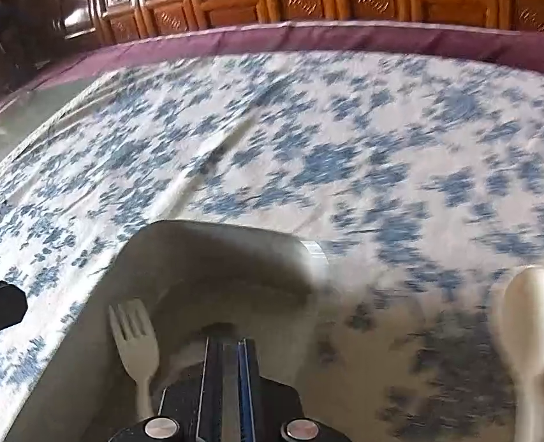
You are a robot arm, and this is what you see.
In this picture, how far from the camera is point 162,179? Close to 0.372 meters.
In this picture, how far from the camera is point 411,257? Close to 0.256 meters.
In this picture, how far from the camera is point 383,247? Close to 0.267 meters.
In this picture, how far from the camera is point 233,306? Close to 0.245 meters.
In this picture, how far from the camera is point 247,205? Close to 0.319 meters.
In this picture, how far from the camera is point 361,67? Close to 0.494 meters.
